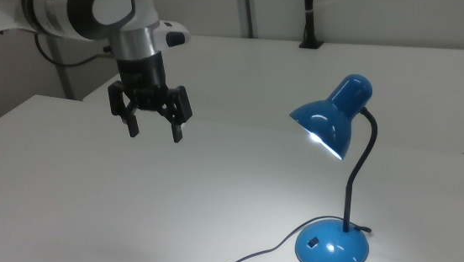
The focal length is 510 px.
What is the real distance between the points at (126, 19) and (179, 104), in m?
0.171
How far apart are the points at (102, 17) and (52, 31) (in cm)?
8.8
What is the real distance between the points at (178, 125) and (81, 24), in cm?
25.7
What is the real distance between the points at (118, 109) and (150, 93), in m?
0.086
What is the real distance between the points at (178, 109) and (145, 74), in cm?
8.1
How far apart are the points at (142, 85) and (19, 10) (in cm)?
21.1
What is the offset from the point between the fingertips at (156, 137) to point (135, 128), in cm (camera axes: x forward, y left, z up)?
1.1, 4.1, 1.7
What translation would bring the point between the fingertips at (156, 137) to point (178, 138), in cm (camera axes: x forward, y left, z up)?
-2.9, -4.3, -0.2
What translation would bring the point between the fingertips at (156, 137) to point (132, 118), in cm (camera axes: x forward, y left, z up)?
-0.3, 4.4, 3.5
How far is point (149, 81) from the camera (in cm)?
83.8
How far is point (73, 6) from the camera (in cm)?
68.0
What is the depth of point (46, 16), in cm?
71.0
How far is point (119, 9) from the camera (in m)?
0.721
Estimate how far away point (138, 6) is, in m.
0.772
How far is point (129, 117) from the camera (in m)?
0.921
